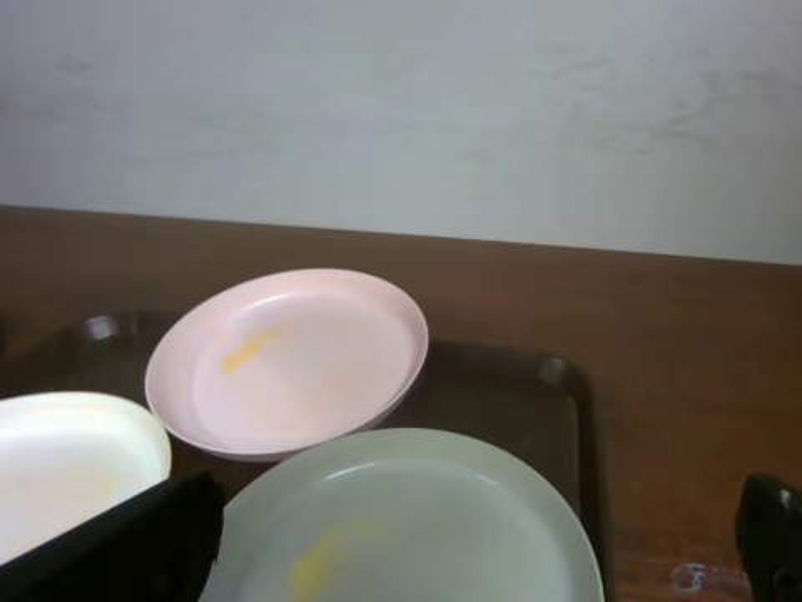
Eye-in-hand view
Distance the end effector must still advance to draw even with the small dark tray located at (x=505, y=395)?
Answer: roughly 25.2 cm
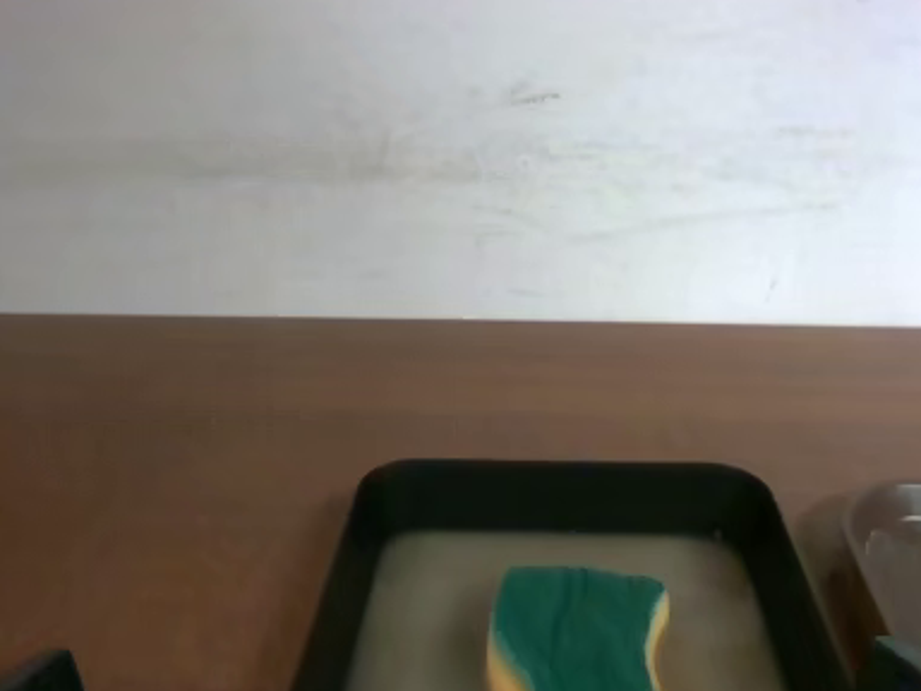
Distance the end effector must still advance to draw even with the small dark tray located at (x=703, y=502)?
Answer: roughly 24.5 cm
